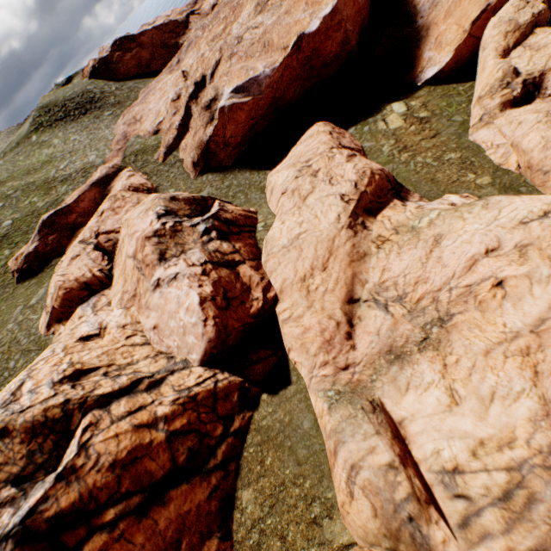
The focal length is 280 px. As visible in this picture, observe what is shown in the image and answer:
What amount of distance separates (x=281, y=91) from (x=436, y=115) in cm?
1619

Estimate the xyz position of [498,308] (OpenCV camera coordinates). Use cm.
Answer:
(970, 144, 1196)

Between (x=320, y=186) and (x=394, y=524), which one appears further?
(x=320, y=186)

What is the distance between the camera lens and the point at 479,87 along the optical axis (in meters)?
24.2

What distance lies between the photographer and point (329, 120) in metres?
31.0

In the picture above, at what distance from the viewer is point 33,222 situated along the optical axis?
3466cm

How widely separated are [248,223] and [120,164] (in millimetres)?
25403

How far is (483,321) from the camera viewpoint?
12.3m

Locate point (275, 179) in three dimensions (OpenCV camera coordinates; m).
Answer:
(0.04, -8.81, 25.28)

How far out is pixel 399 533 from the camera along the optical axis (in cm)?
1025

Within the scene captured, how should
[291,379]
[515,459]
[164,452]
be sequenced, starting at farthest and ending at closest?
[291,379] → [164,452] → [515,459]

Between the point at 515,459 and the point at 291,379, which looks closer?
the point at 515,459

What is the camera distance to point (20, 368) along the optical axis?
21.7 meters

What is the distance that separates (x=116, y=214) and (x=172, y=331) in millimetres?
17197

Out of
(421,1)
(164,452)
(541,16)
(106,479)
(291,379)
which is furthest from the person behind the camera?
(421,1)

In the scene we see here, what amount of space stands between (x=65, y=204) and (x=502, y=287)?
39919mm

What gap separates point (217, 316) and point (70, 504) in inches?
385

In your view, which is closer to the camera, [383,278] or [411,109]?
[383,278]

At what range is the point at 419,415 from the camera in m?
12.8

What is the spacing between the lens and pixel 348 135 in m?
27.9

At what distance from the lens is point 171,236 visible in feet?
64.2

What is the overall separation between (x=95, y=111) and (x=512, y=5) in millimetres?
60656

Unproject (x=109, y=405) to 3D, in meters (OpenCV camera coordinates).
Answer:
(-8.37, 6.59, 13.91)
